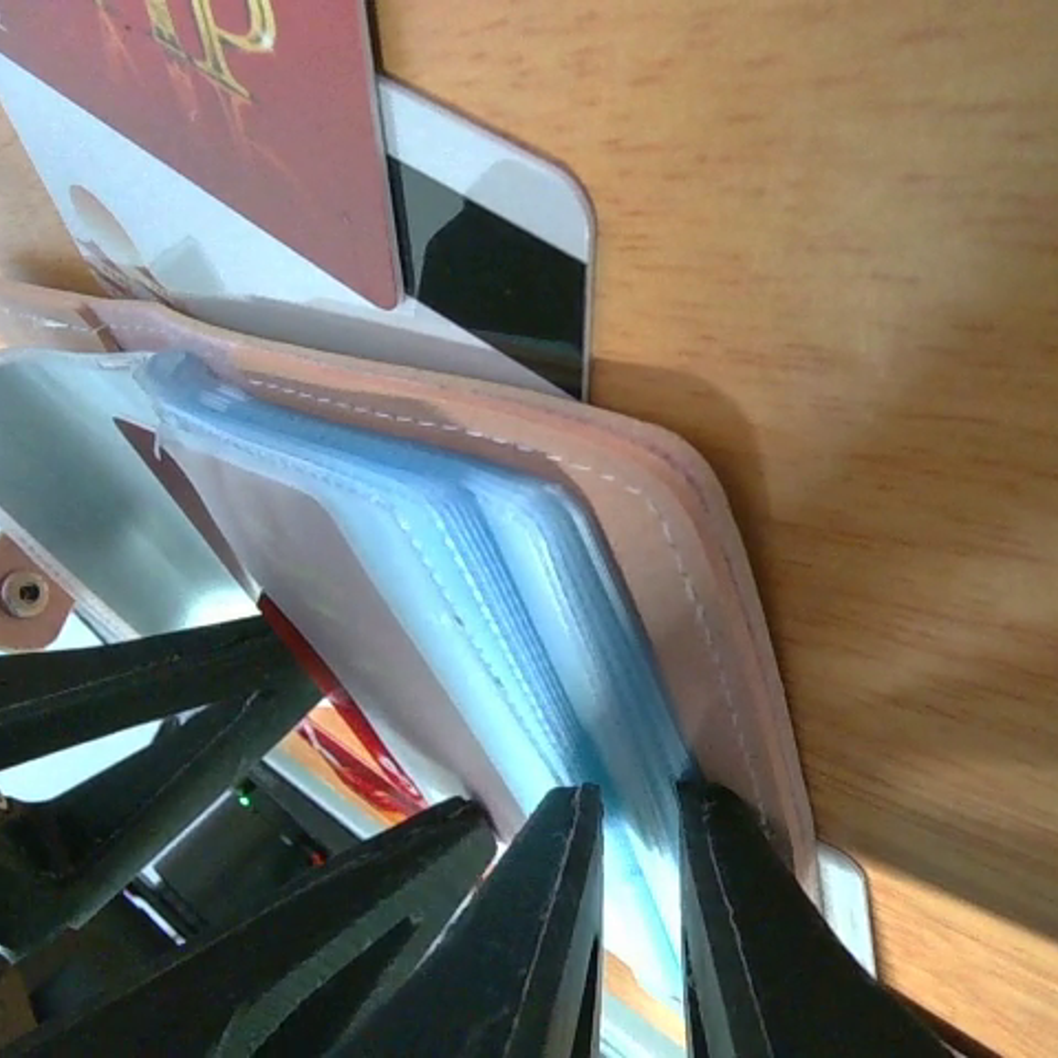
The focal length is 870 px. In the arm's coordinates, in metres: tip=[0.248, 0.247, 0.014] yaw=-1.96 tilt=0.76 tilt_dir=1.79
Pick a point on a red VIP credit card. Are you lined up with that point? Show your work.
Red VIP credit card: pixel (250, 93)
Where the gripper would land if lowered straight down: (642, 830)
Gap right in the picture ~ -0.041 m
Gap up in the picture ~ 0.066 m
Picture right, in the arm's axes = (cos(yaw), sin(yaw)) = (cos(-1.96), sin(-1.96)) = (-0.379, -0.925)
Picture up, in the arm's axes = (-sin(yaw), cos(yaw)) = (0.925, -0.379)
Move = gap right * picture right + gap up * picture up = -0.041 * (-0.379, -0.925) + 0.066 * (0.925, -0.379) = (0.077, 0.013) m
New position = tip + move = (0.248, 0.247) + (0.077, 0.013) = (0.325, 0.260) m
Length of the move = sqrt(0.077**2 + 0.013**2) = 0.078 m
Lined up (within 0.02 m)? 0.078 >= 0.02, so no
